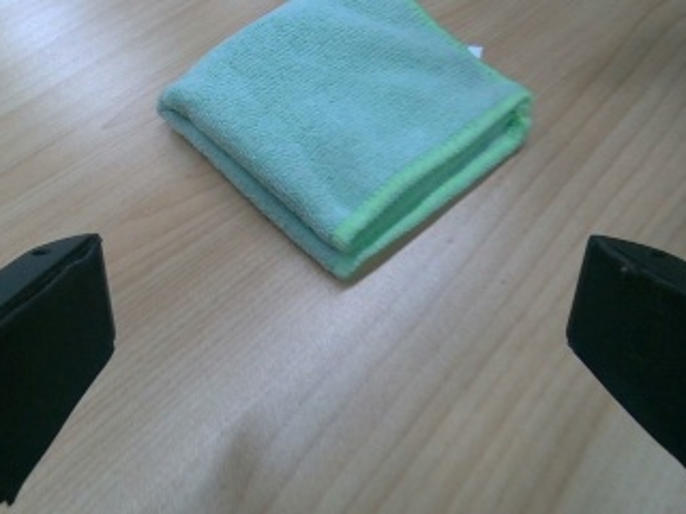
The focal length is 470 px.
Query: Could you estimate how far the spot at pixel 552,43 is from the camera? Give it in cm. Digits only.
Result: 25.1
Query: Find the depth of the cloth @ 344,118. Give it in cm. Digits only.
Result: 19.0
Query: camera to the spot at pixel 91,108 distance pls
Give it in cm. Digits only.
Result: 22.2
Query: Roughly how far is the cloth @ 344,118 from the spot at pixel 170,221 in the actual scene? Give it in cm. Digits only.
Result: 8.3
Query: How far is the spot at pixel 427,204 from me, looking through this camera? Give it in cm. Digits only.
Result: 18.6
